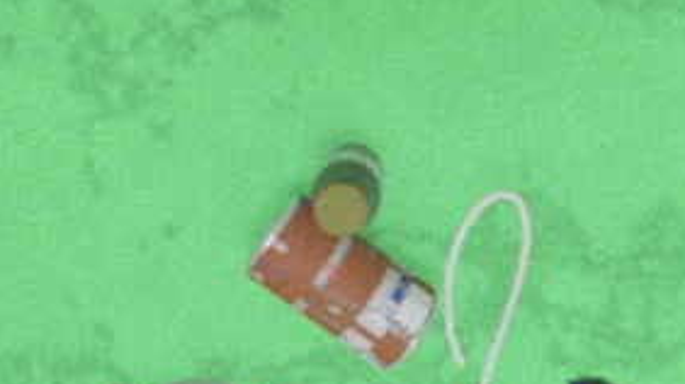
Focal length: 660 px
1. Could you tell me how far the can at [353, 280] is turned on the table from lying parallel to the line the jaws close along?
Roughly 37°
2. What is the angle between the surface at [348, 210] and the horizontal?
Roughly 0°
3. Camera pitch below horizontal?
Roughly 76°
